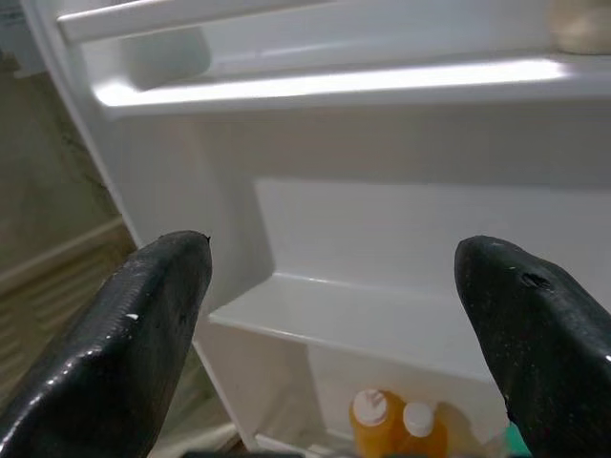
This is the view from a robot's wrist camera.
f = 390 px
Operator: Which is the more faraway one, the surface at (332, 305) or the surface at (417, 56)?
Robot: I'd go with the surface at (332, 305).
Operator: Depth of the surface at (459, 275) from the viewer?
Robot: 3.9 inches or so.
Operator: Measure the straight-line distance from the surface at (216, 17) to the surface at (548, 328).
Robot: Looks like 7.6 inches.
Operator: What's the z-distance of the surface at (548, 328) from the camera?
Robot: 2.5 inches from the camera.
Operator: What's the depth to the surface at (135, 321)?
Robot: I'd say 2.4 inches.
